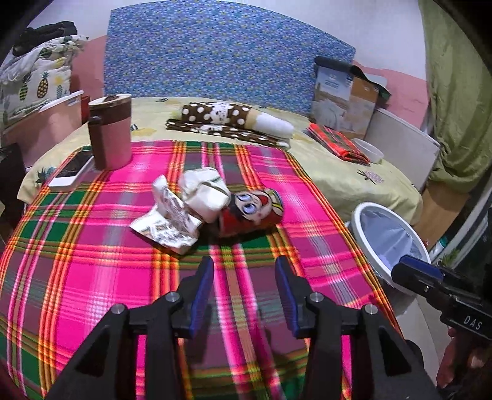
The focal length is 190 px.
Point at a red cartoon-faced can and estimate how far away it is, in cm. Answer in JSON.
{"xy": [253, 210], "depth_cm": 21.4}
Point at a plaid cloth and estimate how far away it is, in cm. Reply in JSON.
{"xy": [328, 138], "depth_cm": 86.7}
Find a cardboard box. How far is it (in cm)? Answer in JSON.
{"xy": [344, 103], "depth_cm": 94.4}
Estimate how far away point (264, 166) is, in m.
0.40
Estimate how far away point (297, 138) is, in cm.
87.7
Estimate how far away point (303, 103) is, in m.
1.29
